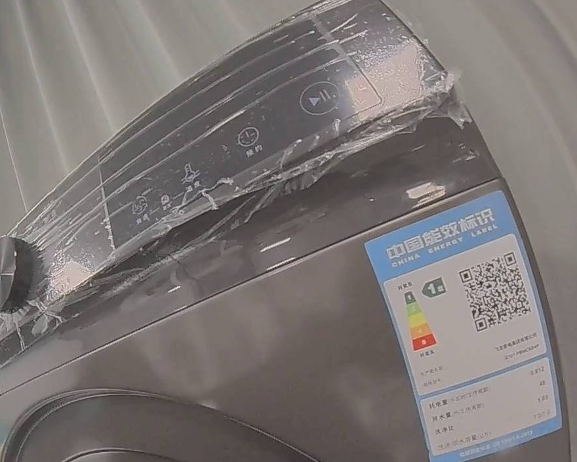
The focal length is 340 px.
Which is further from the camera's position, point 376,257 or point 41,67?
point 41,67

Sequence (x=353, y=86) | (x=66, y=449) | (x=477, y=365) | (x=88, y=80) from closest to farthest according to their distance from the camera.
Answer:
(x=477, y=365) → (x=353, y=86) → (x=66, y=449) → (x=88, y=80)

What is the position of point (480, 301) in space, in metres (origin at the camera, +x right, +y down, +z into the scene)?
(0.085, 0.026, 0.144)

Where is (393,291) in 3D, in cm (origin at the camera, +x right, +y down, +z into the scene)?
(4.7, 2.5, 15.2)

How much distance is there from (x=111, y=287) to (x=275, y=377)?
0.108m

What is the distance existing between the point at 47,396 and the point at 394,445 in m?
0.239

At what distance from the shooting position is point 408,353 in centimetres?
14.7

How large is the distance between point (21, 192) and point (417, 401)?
3.793 feet

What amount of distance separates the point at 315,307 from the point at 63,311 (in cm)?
15.9

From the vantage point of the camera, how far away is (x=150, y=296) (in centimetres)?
17.6

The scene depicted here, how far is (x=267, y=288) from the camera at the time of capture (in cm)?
16.3

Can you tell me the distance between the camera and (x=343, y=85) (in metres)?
0.162

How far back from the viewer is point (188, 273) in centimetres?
17.2

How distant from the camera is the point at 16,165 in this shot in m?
0.895

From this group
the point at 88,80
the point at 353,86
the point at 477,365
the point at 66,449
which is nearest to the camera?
the point at 477,365

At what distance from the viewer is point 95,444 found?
18.7 centimetres

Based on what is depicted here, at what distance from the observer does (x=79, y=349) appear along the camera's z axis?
18.4 cm

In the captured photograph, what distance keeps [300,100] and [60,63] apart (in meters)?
1.131

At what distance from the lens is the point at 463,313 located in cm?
14.5

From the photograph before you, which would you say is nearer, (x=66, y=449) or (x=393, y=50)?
(x=393, y=50)

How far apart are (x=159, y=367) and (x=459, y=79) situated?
207 millimetres

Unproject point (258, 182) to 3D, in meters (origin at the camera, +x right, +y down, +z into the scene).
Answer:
(-0.013, -0.022, 0.161)

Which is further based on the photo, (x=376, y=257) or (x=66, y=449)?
(x=66, y=449)
